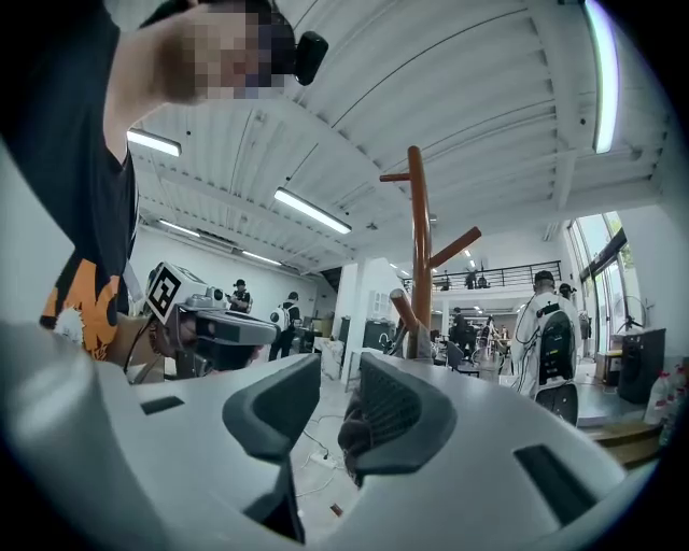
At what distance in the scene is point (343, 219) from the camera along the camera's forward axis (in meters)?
2.722

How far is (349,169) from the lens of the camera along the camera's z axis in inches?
66.82

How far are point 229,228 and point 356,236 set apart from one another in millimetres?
3280

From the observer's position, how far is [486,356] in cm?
340.3

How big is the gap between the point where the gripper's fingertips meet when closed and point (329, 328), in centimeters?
464.8

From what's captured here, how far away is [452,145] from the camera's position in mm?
1126

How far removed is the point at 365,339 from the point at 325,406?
1.504 metres

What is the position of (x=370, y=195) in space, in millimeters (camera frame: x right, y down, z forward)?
(351, -1039, 2058)

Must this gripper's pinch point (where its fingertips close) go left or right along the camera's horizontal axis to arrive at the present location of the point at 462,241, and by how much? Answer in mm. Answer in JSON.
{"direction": "right", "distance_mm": 182}

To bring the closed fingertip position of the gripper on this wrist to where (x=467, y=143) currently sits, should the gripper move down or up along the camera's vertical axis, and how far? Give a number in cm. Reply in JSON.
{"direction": "up", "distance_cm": 124.6}

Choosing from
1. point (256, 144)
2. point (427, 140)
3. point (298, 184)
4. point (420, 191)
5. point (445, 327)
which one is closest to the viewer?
point (420, 191)

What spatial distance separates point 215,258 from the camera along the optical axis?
3.941 meters

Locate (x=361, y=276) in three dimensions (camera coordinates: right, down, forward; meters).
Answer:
(0.358, 0.083, 3.527)

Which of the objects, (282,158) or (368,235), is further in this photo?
(368,235)

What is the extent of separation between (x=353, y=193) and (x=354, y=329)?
8.317 feet

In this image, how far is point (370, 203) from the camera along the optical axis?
2.222 meters

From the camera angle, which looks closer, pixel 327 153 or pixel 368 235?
pixel 327 153

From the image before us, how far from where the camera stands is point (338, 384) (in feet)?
9.554

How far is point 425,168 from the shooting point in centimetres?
147.0

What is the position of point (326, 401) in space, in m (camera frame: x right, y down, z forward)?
(-0.294, 2.111, 2.222)

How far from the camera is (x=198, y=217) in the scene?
10.436ft

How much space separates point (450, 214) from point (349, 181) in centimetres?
151.9

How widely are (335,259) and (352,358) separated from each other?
8.116ft

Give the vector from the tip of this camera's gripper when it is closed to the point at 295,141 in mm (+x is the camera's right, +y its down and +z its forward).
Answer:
(-506, -1416, 1279)

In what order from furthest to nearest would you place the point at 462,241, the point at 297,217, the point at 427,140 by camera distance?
the point at 297,217
the point at 427,140
the point at 462,241

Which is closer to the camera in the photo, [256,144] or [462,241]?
[462,241]

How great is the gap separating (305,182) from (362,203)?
859 millimetres
